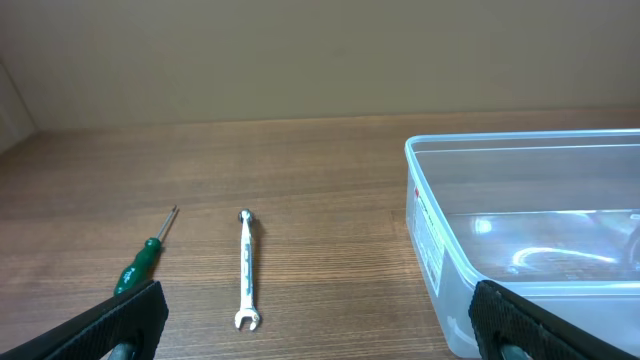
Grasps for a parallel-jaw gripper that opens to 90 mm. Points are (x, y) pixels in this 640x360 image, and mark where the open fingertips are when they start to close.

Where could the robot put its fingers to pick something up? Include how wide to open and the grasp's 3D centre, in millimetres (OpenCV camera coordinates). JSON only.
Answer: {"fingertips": [[126, 264], [163, 265]], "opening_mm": 38, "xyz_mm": [-175, 83, 319]}

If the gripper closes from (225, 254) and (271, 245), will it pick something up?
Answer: Yes

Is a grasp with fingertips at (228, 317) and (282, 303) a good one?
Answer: No

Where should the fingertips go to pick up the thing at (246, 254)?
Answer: [[232, 266], [264, 261]]

